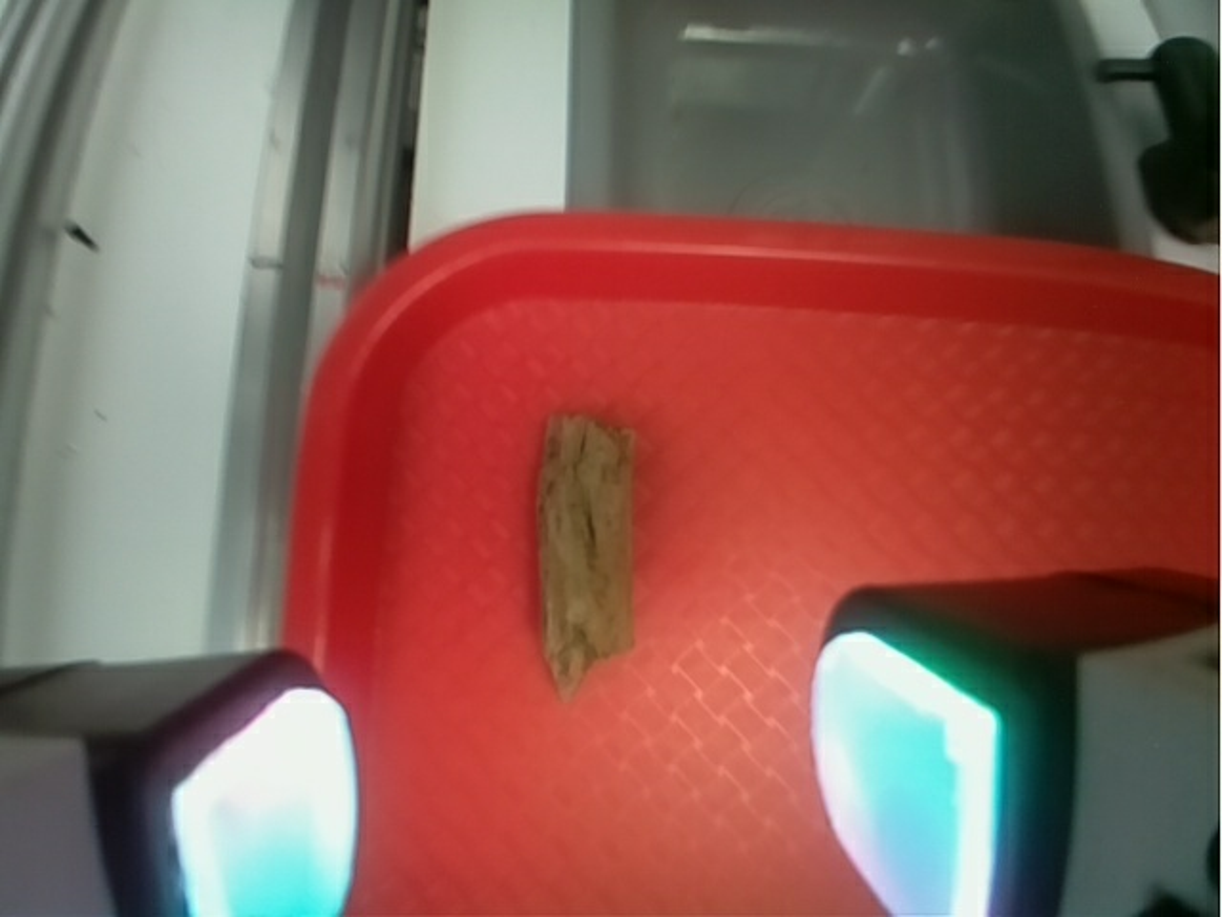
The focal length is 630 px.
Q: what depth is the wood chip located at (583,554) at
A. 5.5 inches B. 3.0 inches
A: A
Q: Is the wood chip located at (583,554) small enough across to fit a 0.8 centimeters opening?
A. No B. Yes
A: A
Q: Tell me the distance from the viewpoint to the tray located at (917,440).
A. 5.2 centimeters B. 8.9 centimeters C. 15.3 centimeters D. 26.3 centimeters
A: C
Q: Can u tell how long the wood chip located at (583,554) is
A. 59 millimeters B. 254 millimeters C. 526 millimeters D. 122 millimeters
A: A
